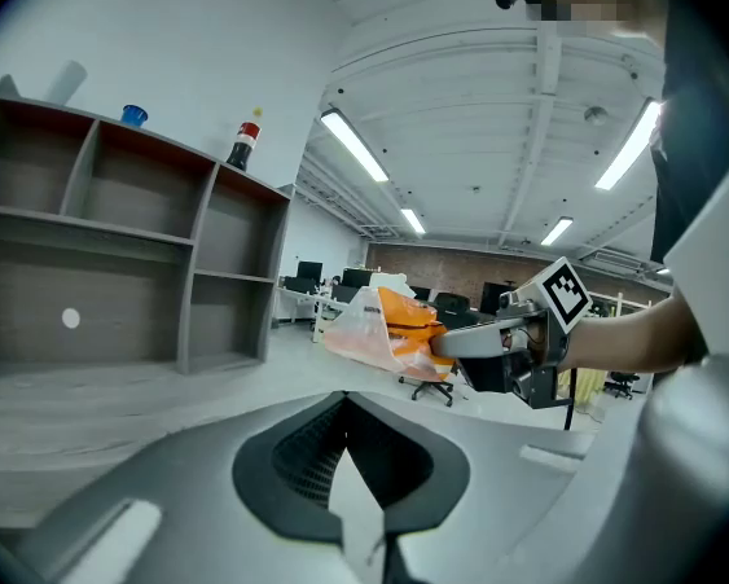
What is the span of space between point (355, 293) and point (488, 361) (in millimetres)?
2615

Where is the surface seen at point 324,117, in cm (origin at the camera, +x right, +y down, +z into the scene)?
(-32.0, -156.4, 138.5)

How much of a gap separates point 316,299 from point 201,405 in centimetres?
276.6

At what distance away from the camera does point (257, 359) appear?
59.5 cm

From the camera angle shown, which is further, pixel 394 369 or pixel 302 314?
pixel 302 314

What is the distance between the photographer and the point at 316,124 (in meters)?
1.904

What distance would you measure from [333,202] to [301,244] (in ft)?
3.985

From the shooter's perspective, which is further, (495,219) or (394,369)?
(495,219)

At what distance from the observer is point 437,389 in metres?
2.047

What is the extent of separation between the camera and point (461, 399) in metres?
1.959

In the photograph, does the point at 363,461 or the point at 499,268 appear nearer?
the point at 363,461

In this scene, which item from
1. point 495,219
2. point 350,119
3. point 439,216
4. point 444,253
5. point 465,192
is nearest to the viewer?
point 350,119

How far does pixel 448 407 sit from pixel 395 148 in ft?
10.342

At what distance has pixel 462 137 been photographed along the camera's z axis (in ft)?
5.991

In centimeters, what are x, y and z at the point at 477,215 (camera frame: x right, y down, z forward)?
(227.0, -152.7, 356.0)

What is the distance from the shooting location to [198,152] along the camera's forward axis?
309 millimetres

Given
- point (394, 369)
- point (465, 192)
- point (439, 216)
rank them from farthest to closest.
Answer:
1. point (439, 216)
2. point (465, 192)
3. point (394, 369)

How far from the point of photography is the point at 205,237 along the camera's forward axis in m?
0.470

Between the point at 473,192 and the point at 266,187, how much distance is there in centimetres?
341.2

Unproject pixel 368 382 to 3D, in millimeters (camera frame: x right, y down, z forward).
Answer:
(56, 1025, 2087)

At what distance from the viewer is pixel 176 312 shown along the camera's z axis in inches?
16.22

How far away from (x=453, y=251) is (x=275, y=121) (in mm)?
5047

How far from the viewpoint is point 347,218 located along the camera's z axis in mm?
4597
